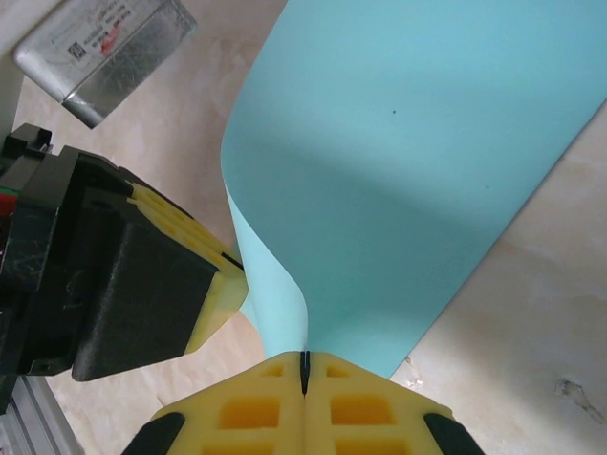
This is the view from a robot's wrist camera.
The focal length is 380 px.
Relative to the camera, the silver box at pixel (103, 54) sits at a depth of 10 centimeters.
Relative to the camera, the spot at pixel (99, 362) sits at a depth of 12 centimeters.
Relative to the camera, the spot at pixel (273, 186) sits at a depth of 16 centimeters.
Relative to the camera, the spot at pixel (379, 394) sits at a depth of 7 centimeters.
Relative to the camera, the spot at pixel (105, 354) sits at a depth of 12 centimeters.
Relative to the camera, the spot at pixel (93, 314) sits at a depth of 12 centimeters.
